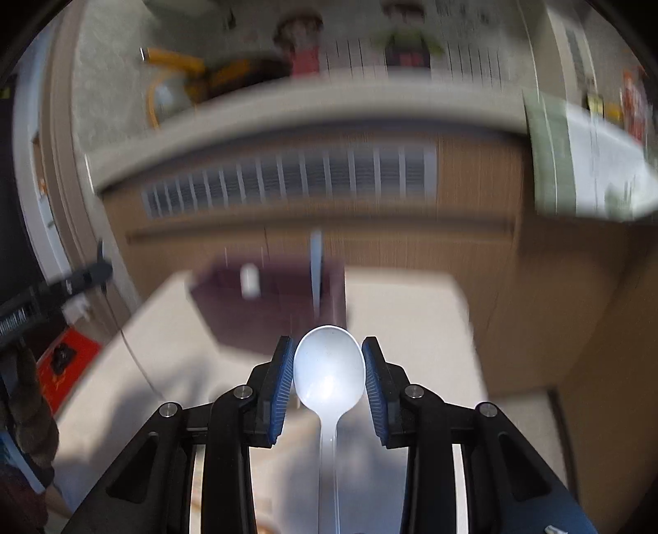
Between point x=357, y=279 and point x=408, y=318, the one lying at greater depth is point x=357, y=279.
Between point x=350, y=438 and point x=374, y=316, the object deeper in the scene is point x=374, y=316.
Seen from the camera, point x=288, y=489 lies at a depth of 171 millimetres.
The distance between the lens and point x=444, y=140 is 298 millimetres.
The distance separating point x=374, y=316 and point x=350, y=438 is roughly 185 millimetres.
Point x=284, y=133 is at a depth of 338 millimetres.
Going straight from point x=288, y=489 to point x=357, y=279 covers 341 millimetres.
